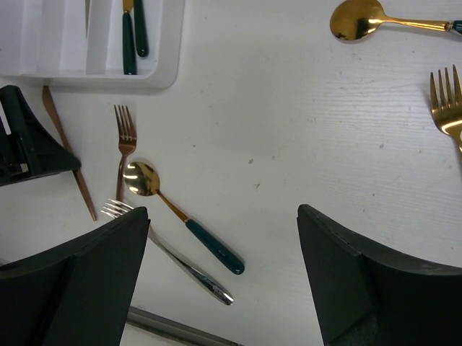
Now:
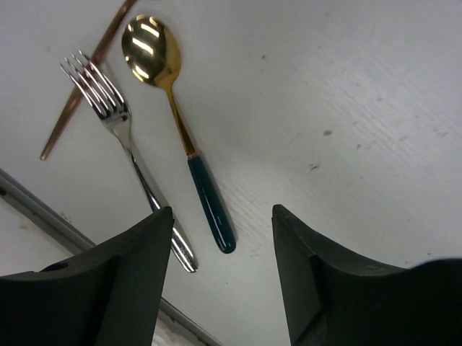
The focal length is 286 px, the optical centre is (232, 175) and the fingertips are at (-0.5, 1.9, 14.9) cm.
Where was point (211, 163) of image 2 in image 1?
[203, 221]
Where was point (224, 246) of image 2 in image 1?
[236, 271]
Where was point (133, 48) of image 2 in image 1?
[127, 180]
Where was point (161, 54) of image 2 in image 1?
[140, 174]
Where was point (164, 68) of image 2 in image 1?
[146, 180]
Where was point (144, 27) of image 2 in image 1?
[129, 168]
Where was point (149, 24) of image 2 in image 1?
[131, 165]
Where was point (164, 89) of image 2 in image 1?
[156, 193]
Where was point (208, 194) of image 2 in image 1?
[206, 238]
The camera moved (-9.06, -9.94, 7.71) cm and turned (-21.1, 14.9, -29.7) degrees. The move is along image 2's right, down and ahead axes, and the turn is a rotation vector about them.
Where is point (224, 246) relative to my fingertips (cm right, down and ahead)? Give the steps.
Match in image 1: (236, 271)
Lens distortion: small
With the camera's turn undone = (236, 271) rotated by (21.1, -14.9, 29.7) degrees = (143, 138)
Parallax in y = 138 - 246 = -108 px
Pixels from centre = 138 - 175 = -37 px
Depth = (focal length · move down - pixels from centre · move ahead) / parallax = (286 · (-9.94) - (-37) · 7.71) / (-108) = (-2842.84 - (-285.27)) / (-108) = -2557.57 / (-108) = 23.7 cm
Right of the camera = (x - centre x) · depth / focal length = (224 - 232) · 23.7 / 286 = -0.7 cm
Down from the camera = (y - centre y) · depth / focal length = (246 - 175) · 23.7 / 286 = 5.9 cm
Offset = (right, down, depth) - fingertips = (-0.7, 5.9, 23.7) - (-0.5, 1.9, 14.9) = (-0.2, 4.0, 8.8) cm
Would closing now pinch that exact spot? no
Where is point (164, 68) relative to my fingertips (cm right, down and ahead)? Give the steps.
Match in image 1: (146, 180)
Lens distortion: small
With the camera's turn undone = (146, 180) rotated by (21.1, -14.9, 29.7) degrees = (87, -9)
Parallax in x = 87 - 164 = -77 px
Pixels from centre = 87 - 232 = -145 px
Depth = (focal length · move right - pixels from centre · move ahead) / parallax = (286 · (-9.06) - (-145) · 7.71) / (-77) = (-2591.16 - (-1117.95)) / (-77) = -1473.21 / (-77) = 19.1 cm
Right of the camera = (x - centre x) · depth / focal length = (164 - 232) · 19.1 / 286 = -4.5 cm
Down from the camera = (y - centre y) · depth / focal length = (68 - 175) · 19.1 / 286 = -7.1 cm
Offset = (right, down, depth) - fingertips = (-4.5, -7.1, 19.1) - (-0.5, 1.9, 14.9) = (-4.0, -9.0, 4.2) cm
Would closing now pinch that exact spot? no
